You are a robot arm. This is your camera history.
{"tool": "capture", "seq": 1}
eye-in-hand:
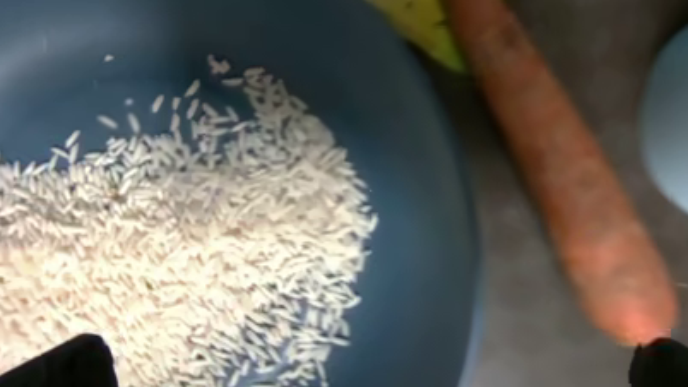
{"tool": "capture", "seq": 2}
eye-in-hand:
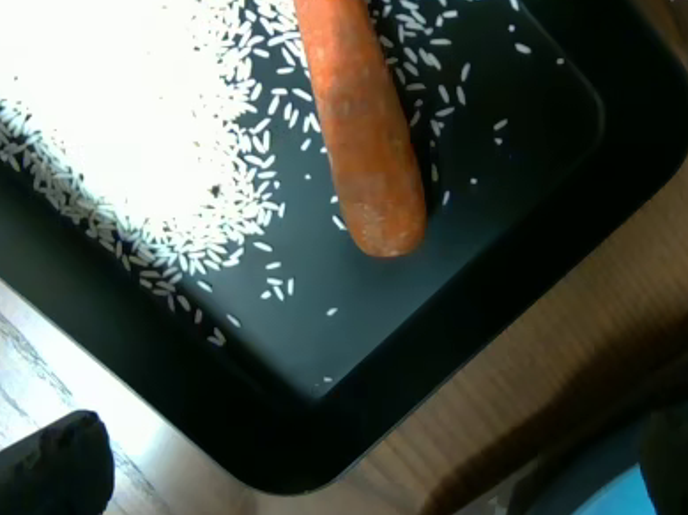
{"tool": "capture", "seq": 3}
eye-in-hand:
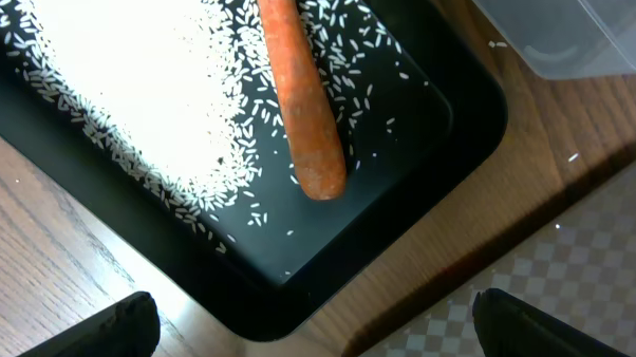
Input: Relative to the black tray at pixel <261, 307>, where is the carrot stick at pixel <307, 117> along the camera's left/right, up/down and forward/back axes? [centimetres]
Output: 3.0cm to the right; 11.2cm up; 3.5cm back
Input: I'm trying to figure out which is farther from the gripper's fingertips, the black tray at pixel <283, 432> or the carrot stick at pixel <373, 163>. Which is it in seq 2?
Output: The black tray
